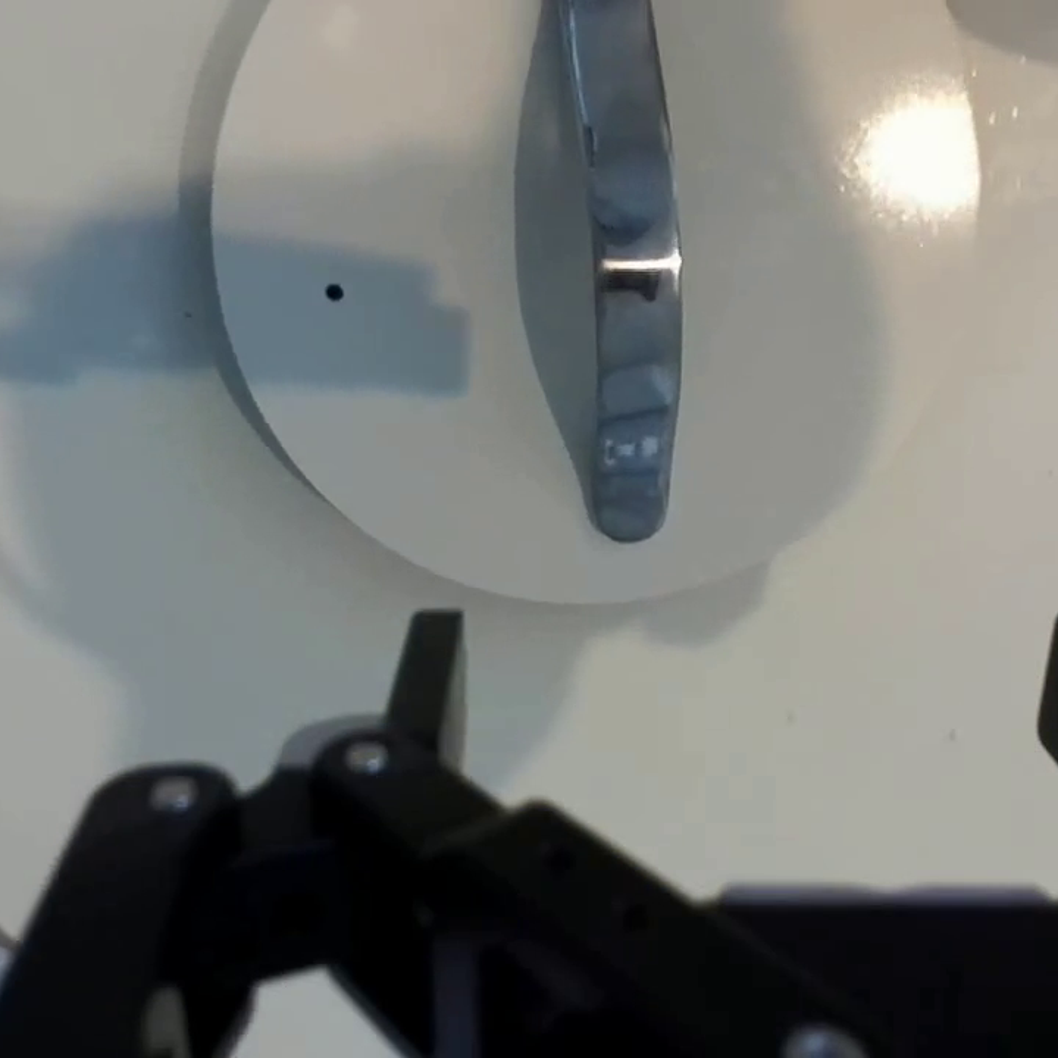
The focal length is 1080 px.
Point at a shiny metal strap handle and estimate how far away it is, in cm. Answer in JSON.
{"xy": [616, 83], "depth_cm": 25.4}
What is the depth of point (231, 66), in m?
0.268
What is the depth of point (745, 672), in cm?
36.5
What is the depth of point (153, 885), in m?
0.094
